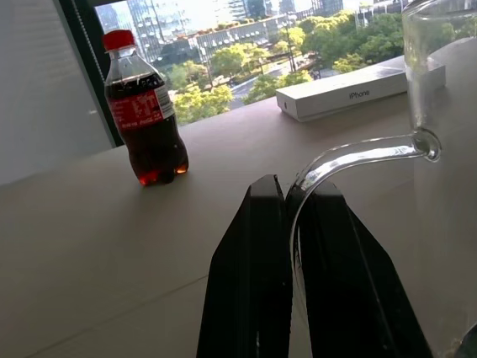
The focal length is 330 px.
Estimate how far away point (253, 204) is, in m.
0.076
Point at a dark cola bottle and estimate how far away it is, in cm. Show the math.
Location: (145, 114)
Edges: (113, 30), (169, 182)
Apparent size = √((169 − 113)² + (182 − 30)²) = 162 px
Real size ≈ 15.6 cm
Distance = focal length × real size / apparent size = 330 × 15.6 / 162 = 31.8 cm
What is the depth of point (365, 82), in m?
0.440
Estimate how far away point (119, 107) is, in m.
0.308
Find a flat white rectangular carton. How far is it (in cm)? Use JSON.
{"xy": [347, 93], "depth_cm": 43.7}
